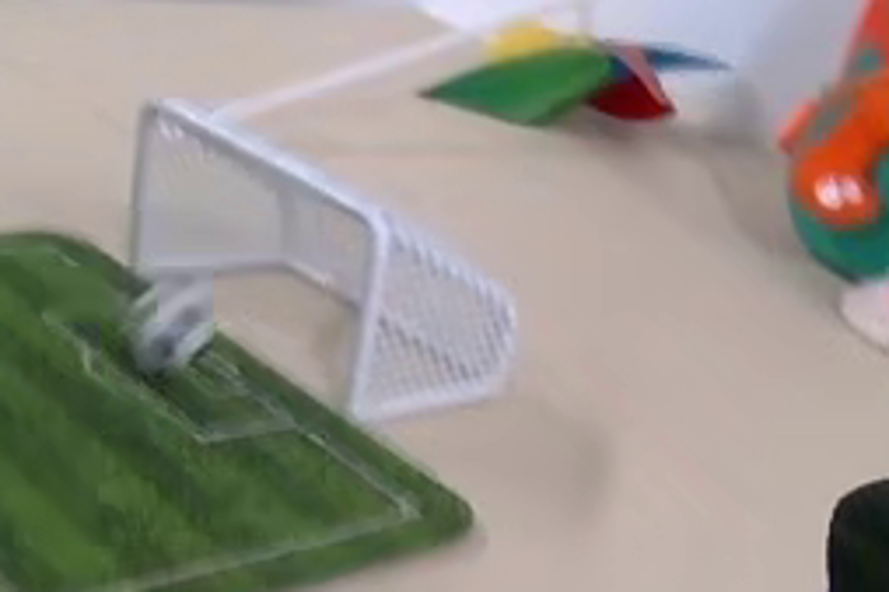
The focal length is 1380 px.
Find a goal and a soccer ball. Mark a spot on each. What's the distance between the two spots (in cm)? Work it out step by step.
Goal: at (432, 324), depth ≈ 39.9 cm
Soccer ball: at (173, 317), depth ≈ 36.8 cm
Difference across the image ≈ 7.2 cm
Depth difference = 39.9 − 36.8 = 3.1 cm
Total distance = √(difference across the image² + depth difference²) = √(7.2² + 3.1²) = 7.8 cm
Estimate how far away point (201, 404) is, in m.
0.347
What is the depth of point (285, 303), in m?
0.423
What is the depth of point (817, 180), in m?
0.558
